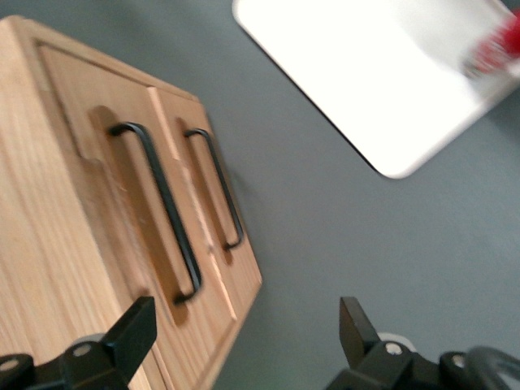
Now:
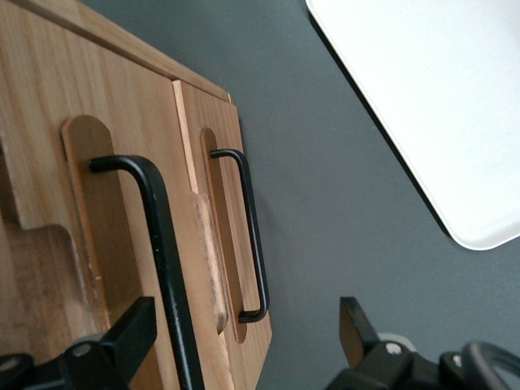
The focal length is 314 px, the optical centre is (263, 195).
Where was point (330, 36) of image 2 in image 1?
[261, 40]
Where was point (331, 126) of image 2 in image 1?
[275, 106]
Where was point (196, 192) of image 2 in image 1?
[177, 159]
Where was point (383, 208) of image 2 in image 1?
[326, 160]
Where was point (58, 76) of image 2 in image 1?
[85, 86]
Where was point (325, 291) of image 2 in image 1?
[296, 234]
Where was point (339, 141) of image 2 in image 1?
[283, 116]
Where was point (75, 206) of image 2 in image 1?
[105, 153]
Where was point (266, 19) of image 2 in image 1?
[212, 35]
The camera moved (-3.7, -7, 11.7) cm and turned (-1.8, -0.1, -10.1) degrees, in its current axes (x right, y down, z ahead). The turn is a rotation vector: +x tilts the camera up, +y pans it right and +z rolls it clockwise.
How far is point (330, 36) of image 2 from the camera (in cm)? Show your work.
Same point in image 1: (261, 40)
Lens distortion: small
With the camera's turn undone = (261, 40) rotated by (1.8, 0.1, 10.1) degrees = (290, 30)
Shift in x = 290 − 330 = -40 px
Pixels from centre = 290 − 263 = 27 px
Depth = (focal length × move right − pixels from centre × move ahead) / shift = (314 × (-3.7) − 27 × 11.7) / (-40) = (-1161.8 − 315.9) / (-40) = -1477.7 / (-40) = 36.9 cm
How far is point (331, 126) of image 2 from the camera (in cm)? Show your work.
Same point in image 1: (275, 106)
Lens distortion: small
With the camera's turn undone = (275, 106) rotated by (1.8, 0.1, 10.1) degrees = (292, 99)
Shift in x = 292 − 331 = -39 px
Pixels from centre = 292 − 263 = 29 px
Depth = (focal length × move right − pixels from centre × move ahead) / shift = (314 × (-3.7) − 29 × 11.7) / (-39) = (-1161.8 − 339.3) / (-39) = -1501.1 / (-39) = 38.5 cm
